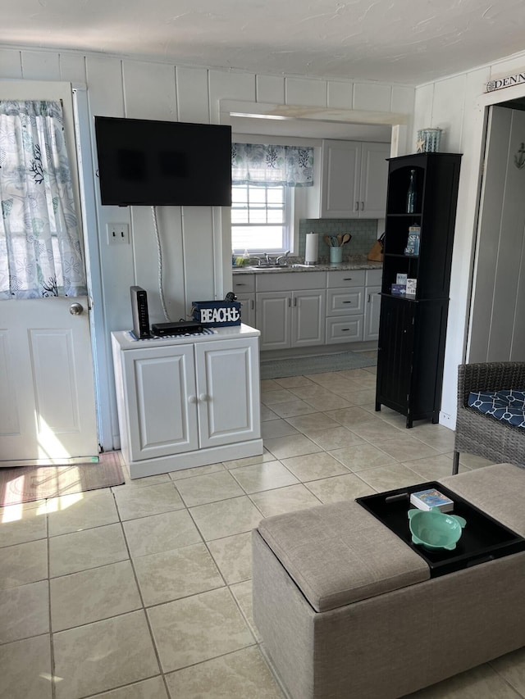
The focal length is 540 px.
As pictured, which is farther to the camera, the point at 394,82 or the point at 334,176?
the point at 334,176

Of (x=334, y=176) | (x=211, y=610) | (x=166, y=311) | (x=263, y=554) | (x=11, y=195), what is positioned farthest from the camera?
(x=334, y=176)

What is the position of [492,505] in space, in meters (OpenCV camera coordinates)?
(0.78, 0.53, 1.83)

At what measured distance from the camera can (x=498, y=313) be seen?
354cm

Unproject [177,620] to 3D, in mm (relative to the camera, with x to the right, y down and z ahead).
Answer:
(-306, 980, 1948)

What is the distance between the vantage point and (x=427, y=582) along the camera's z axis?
1502 millimetres

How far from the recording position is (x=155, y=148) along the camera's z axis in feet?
9.88

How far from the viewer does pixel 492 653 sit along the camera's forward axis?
1681mm

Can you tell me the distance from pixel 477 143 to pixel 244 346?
6.17ft

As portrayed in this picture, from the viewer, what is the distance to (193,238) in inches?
132

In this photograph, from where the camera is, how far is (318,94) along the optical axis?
3.51 m

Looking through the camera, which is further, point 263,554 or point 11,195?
point 11,195

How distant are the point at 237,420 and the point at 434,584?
1858 millimetres

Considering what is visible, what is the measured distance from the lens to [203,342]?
3.04 meters

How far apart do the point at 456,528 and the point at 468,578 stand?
0.19 meters

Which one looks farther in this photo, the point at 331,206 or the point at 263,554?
the point at 331,206

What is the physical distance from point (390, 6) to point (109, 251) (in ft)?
6.26

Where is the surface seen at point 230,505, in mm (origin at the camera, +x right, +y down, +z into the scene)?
(-160, 791, 2738)

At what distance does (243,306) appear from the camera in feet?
16.8

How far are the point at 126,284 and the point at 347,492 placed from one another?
1.75 m

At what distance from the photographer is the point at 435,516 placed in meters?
1.76

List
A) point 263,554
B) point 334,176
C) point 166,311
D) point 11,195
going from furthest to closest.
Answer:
point 334,176, point 166,311, point 11,195, point 263,554

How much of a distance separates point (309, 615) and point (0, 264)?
2398mm
